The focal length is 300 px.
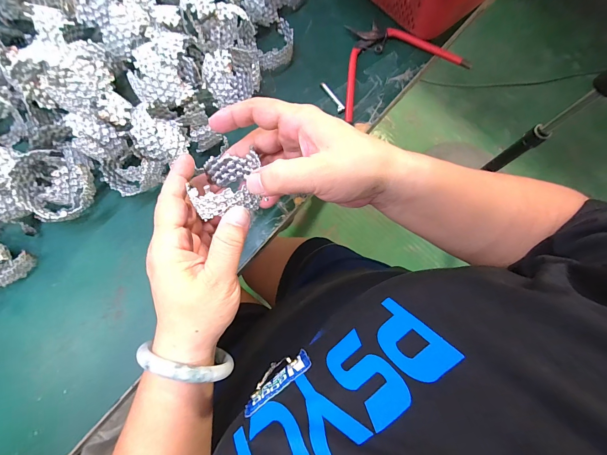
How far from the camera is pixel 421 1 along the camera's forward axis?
0.31m

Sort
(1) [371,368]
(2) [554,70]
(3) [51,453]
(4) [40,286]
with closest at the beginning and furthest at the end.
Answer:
1. (1) [371,368]
2. (3) [51,453]
3. (4) [40,286]
4. (2) [554,70]

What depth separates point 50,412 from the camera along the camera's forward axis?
0.27 m

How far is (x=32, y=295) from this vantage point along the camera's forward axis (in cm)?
29.2

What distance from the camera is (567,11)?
114.1cm

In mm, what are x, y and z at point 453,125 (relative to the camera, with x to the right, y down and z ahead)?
(583, -398, 1165)

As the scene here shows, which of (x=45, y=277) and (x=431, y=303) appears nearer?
(x=431, y=303)

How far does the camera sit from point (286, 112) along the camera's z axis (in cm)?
20.6

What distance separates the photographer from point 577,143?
112.5 centimetres

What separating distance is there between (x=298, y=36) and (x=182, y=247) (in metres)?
0.31

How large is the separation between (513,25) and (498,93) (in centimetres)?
39.5

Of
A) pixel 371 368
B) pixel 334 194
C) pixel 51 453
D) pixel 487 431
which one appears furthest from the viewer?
pixel 51 453

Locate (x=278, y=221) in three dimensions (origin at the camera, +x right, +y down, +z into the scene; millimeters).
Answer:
(-26, -6, 311)

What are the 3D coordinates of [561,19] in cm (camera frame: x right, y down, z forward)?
(99.9, -80.7, 116.0)

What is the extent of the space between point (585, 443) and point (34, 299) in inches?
16.08

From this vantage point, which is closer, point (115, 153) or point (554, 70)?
point (115, 153)

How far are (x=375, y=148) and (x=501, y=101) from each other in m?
1.21

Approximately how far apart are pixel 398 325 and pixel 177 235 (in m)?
0.15

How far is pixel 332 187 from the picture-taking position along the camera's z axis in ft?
0.63

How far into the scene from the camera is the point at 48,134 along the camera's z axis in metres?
0.31

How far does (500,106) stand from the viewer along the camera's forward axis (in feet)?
3.65

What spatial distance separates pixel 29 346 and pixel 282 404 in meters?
0.26

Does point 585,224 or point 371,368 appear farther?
point 585,224
